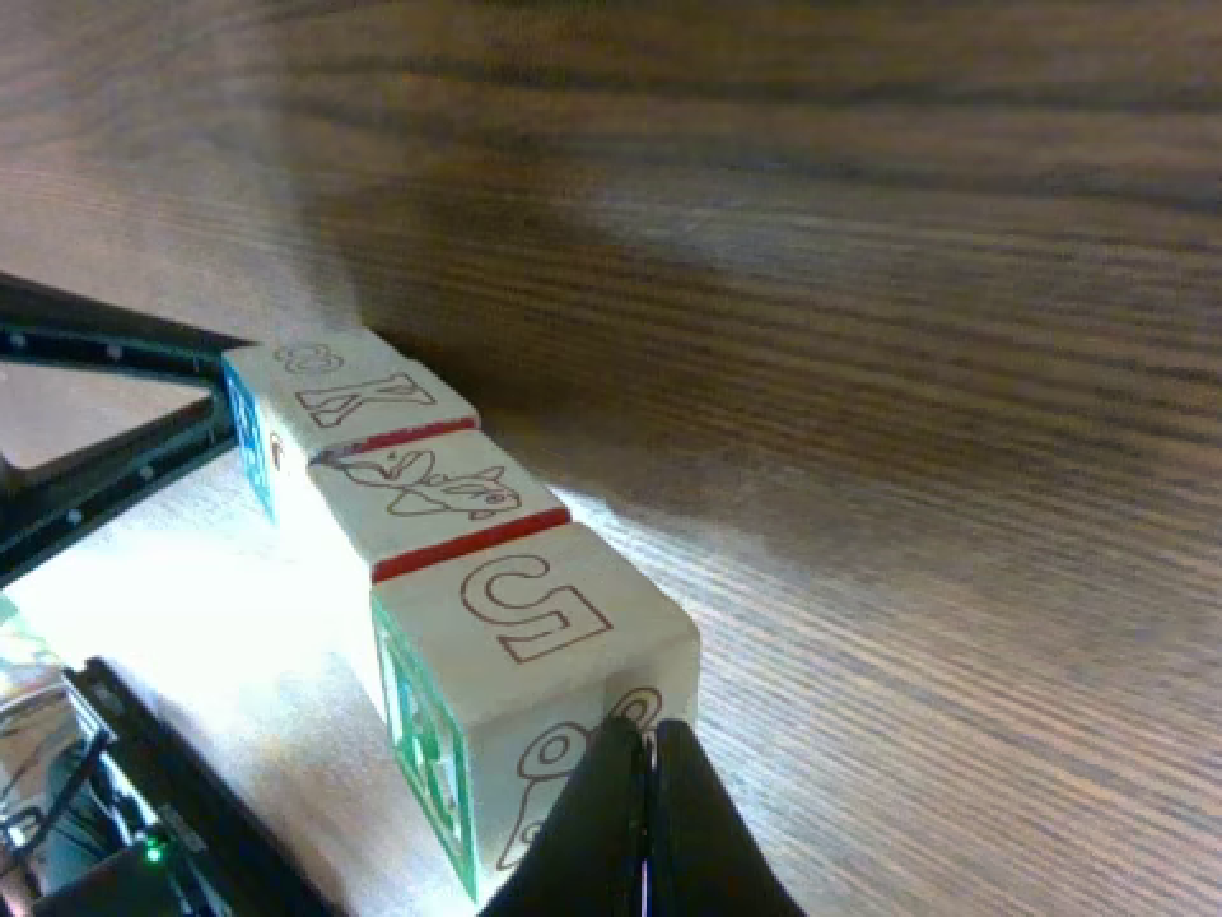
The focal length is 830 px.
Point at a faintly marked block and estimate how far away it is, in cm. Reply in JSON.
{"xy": [535, 640], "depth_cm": 9.3}
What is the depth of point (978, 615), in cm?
10.7
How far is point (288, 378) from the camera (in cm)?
15.2
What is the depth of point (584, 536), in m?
0.110
